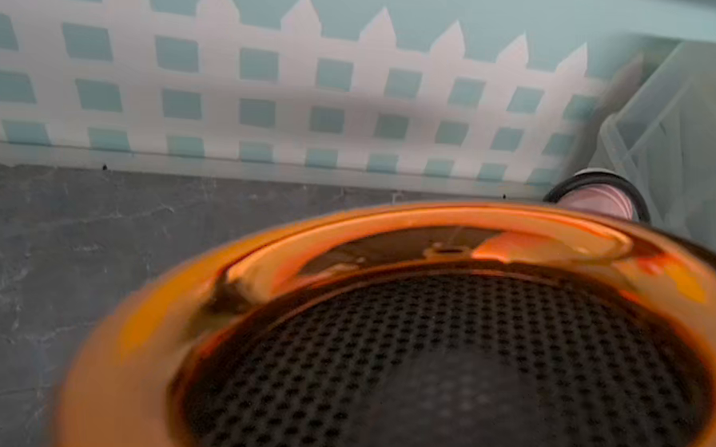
Seen from the camera, pixel column 50, row 301 lies at a depth of 16.3 in.
Seen from the camera, pixel column 198, row 28 lies at a depth of 16.5 in.
Seen from the camera, pixel column 431, row 158 lies at a depth of 21.1 in.
Seen from the camera, pixel column 546, row 67 lies at a depth of 17.8 in.
Seen from the camera, pixel column 689, row 182 lies at a depth of 14.1 in.
Seen from the camera, pixel column 145, row 7 lies at a depth of 16.0 in.
